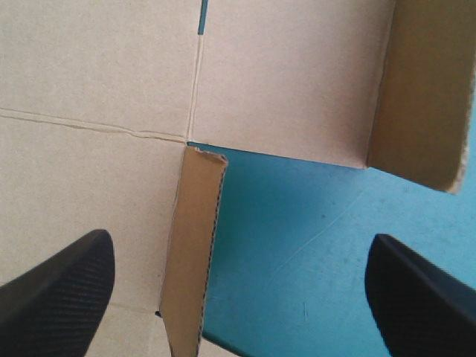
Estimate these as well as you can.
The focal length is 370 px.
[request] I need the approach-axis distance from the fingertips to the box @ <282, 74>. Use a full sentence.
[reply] The fingertips would draw even with the box @ <282, 74> after a forward move of 4.4 inches.
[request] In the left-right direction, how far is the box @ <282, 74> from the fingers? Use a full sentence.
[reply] Centering the tool tip on the box @ <282, 74> calls for a sideways translation of 1.0 inches to the right.
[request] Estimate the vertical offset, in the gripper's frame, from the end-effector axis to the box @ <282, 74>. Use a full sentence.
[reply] On the wrist cam picture, the box @ <282, 74> is away from where the fingers aim, vertically, by 1.8 inches up.
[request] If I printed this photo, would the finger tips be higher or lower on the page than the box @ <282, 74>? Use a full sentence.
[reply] The finger tips are lower in the photo.
